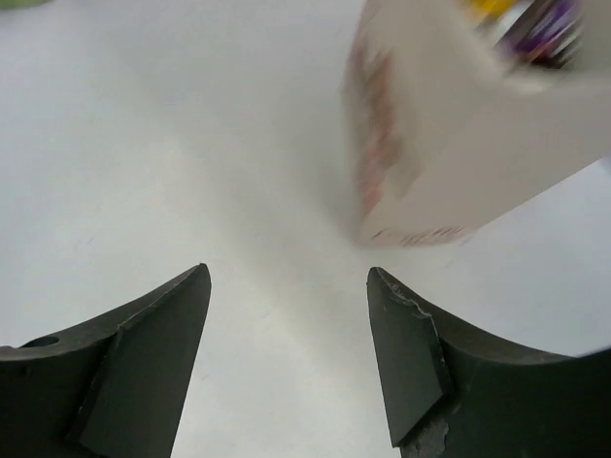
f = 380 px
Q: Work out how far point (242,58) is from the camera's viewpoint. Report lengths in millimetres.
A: 518 millimetres, roughly.
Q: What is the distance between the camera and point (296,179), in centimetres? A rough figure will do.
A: That's 47 centimetres.
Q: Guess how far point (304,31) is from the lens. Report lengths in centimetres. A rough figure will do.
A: That's 55 centimetres.
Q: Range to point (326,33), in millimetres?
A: Roughly 553 millimetres.
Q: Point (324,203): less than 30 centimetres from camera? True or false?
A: False
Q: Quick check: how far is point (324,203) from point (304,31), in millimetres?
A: Around 270 millimetres, point to point.
